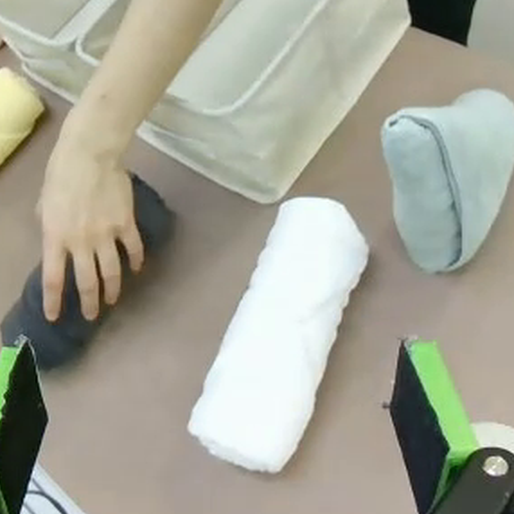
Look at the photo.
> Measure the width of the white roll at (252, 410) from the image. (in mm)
79
